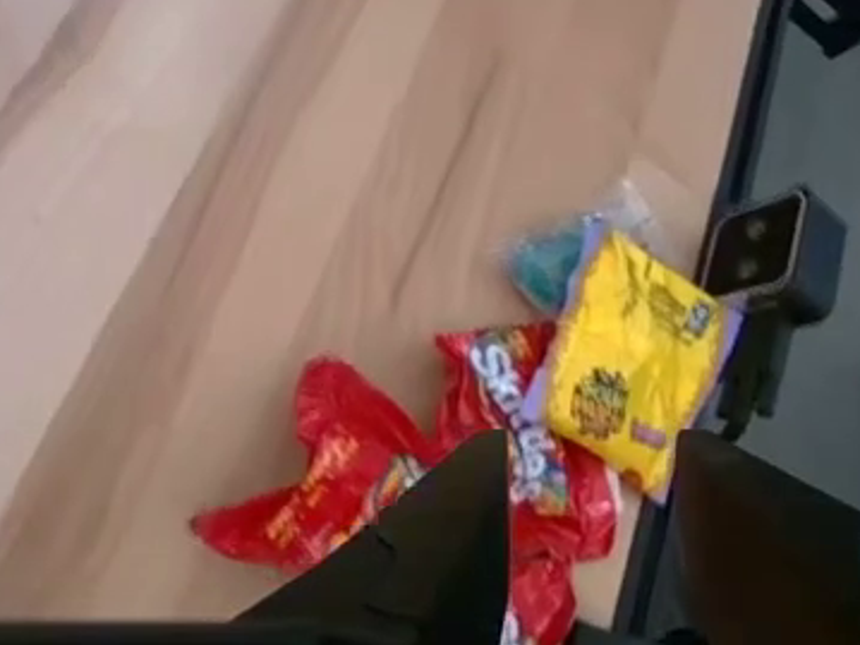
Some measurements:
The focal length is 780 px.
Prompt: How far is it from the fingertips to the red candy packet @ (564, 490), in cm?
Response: 15.0cm

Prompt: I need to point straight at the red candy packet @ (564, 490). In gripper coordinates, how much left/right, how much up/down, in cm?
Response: 0.4cm to the right, 8.1cm down

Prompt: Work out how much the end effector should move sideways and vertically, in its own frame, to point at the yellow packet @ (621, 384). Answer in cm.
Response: 2.3cm to the right, 4.9cm down

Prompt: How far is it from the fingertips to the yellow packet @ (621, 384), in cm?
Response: 15.1cm

